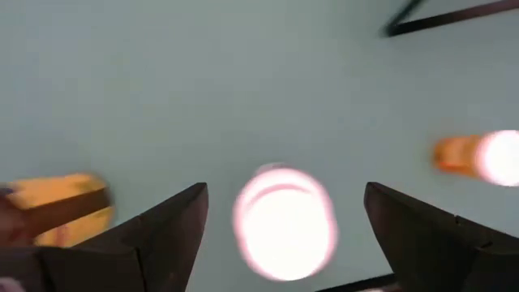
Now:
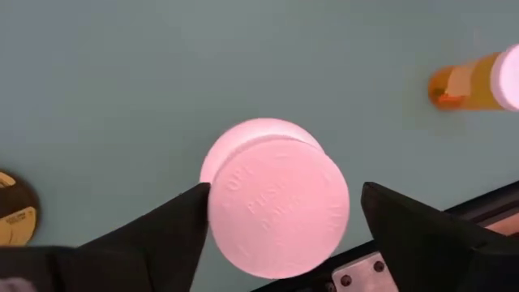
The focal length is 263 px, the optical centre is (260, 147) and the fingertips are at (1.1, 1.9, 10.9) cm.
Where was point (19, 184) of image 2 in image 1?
[106, 188]
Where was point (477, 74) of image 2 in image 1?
[465, 149]
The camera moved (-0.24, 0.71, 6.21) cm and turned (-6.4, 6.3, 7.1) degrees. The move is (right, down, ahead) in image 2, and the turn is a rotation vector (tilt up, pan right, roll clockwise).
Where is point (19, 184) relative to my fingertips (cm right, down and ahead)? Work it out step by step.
Same point in image 1: (106, 188)
Lens distortion: small
With the camera's turn undone = (106, 188) rotated by (6.4, -6.3, -7.1) degrees = (72, 182)
Disparity in x = 72 - 19 = 53 px
Pixels from centre = 72 - 260 = -188 px
Depth = (focal length * move right - pixels from centre * move ahead) / disparity = (263 * (-0.24) - (-188) * 6.21) / 53 = (-63.12 - (-1167.48)) / 53 = 1104.36 / 53 = 20.8 cm
Right of the camera ~ -19.3 cm
Down from the camera ~ 3.0 cm
From the fingertips = (right, down, depth) - fingertips = (-19.3, 3.0, 20.8) - (1.1, 1.9, 10.9) = (-20.4, 1.1, 9.9) cm
Between the fingers? no
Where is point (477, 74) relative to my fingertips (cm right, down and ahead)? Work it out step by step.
Same point in image 1: (465, 149)
Lens distortion: small
With the camera's turn undone = (465, 149) rotated by (6.4, -6.3, -7.1) degrees = (421, 98)
Disparity in x = 421 - 477 = -56 px
Pixels from centre = 421 - 260 = 161 px
Depth = (focal length * move right - pixels from centre * move ahead) / disparity = (263 * (-0.24) - 161 * 6.21) / (-56) = (-63.12 - 999.81) / (-56) = -1062.93 / (-56) = 19.0 cm
Right of the camera ~ 15.9 cm
Down from the camera ~ -5.3 cm
From the fingertips = (right, down, depth) - fingertips = (15.9, -5.3, 19.0) - (1.1, 1.9, 10.9) = (14.8, -7.2, 8.1) cm
Between the fingers? no
